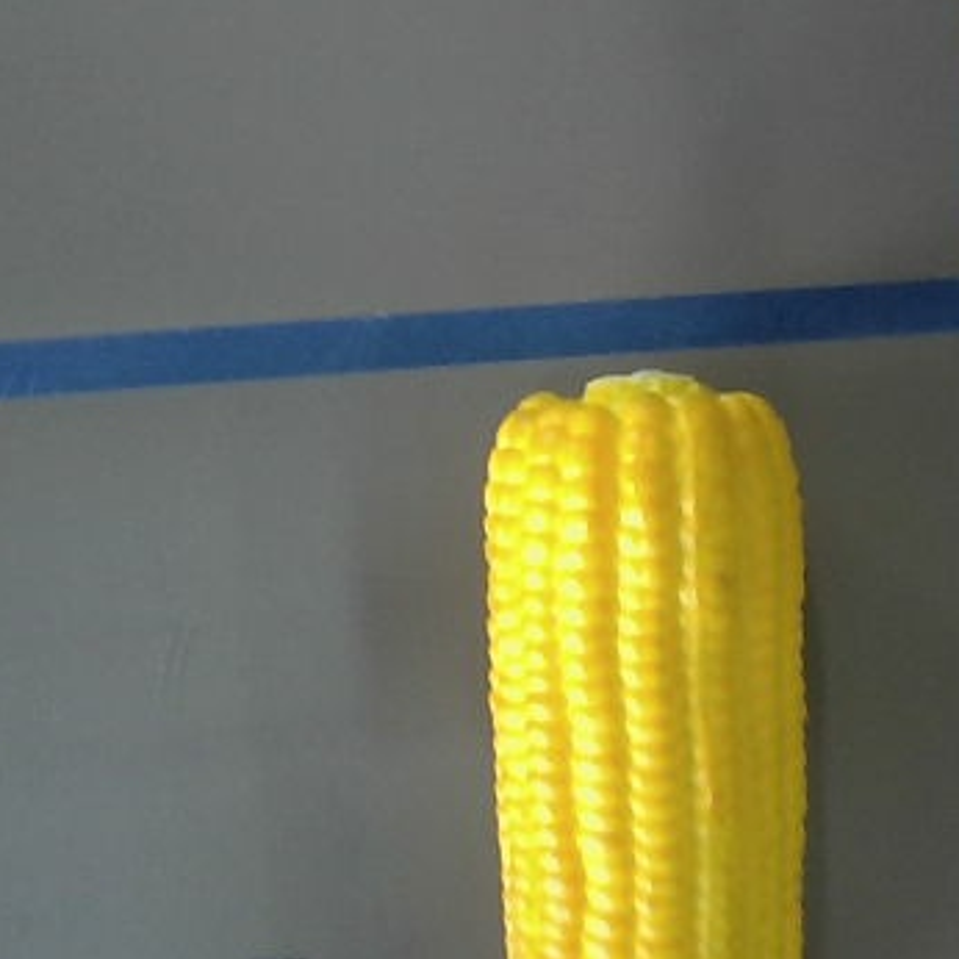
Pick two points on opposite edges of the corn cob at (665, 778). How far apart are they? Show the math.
True size ≈ 5.0 cm
Edge pixels: (494, 778), (805, 778)
Apparent size = 805 − 494 = 311 px
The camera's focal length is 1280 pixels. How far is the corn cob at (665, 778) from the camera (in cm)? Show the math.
Distance = focal length × true size ÷ apparent size = 1280 × 5.0 ÷ 311 = 20.6 cm
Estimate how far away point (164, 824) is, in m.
0.230
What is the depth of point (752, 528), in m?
0.194
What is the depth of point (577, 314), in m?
0.229
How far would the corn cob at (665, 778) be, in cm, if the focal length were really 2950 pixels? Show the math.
Distance = focal length × true size ÷ apparent size = 2950 × 5.0 ÷ 311 = 47.4 cm
